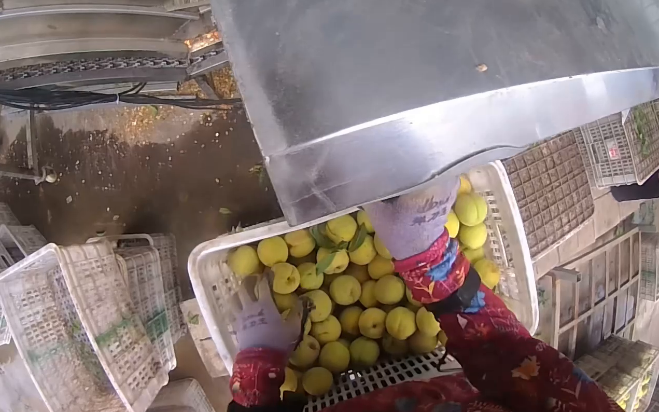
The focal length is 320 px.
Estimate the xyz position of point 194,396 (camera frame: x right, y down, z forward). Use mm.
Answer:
(-677, 969, 1307)

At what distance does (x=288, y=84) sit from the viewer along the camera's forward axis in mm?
141

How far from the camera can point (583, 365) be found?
1367 mm

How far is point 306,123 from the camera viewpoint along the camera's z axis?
14.2 centimetres

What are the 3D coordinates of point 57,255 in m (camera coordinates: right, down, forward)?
(-0.690, 0.116, 0.586)

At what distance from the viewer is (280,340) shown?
0.376m

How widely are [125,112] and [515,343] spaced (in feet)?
6.259

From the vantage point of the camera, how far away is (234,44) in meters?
0.137

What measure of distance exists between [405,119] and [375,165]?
0.095 feet

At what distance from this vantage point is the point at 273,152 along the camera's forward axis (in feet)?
0.460

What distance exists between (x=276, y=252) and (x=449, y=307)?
0.369 metres

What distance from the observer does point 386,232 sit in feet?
1.020

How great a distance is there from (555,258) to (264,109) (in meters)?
1.787

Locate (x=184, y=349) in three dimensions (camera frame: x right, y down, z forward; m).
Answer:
(-0.823, 0.821, 1.562)

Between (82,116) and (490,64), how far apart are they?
215.1cm

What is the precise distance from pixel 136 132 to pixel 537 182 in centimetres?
180.9

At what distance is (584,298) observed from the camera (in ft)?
4.902

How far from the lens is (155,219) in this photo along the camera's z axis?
4.771ft
